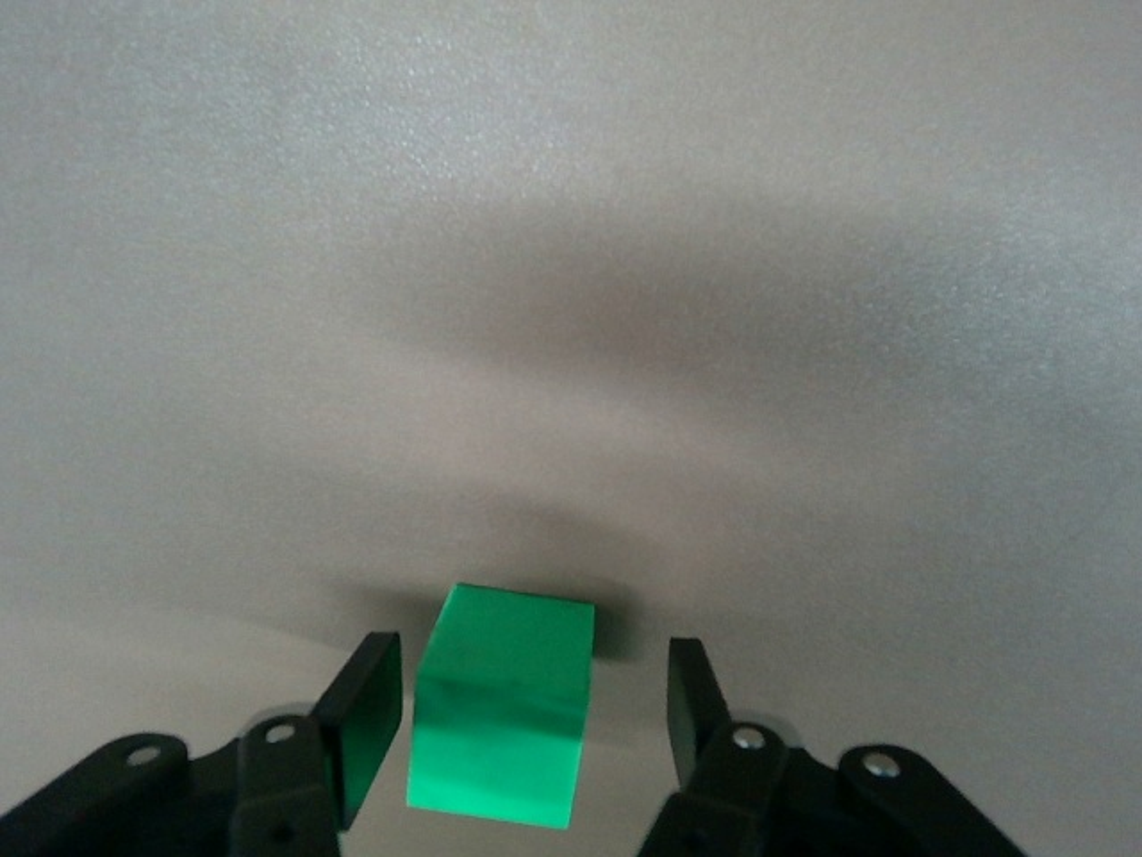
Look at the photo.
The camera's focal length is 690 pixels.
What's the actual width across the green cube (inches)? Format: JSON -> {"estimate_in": 1.3}
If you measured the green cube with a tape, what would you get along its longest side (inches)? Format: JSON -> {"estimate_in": 1.8}
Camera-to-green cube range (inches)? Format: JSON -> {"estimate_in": 5.0}
